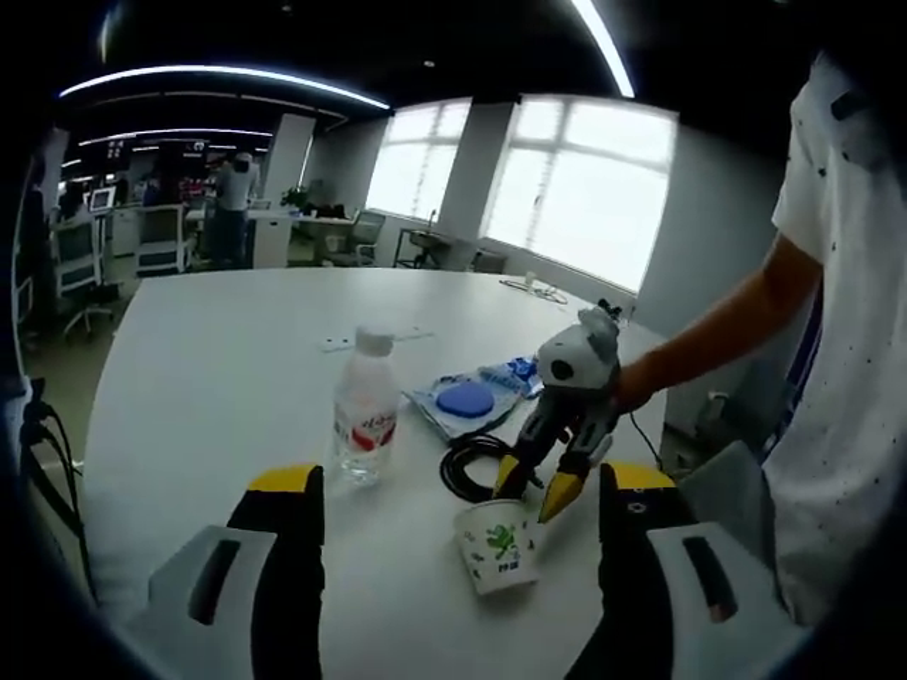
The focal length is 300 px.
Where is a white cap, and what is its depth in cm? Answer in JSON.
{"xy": [373, 340], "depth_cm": 22.7}
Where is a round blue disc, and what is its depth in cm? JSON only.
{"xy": [471, 400], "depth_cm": 48.3}
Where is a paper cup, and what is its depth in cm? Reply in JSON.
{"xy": [496, 541], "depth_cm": 20.2}
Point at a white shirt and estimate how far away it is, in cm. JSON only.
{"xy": [237, 184], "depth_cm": 174.5}
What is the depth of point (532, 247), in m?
2.796
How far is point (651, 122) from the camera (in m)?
1.767
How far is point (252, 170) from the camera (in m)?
1.826
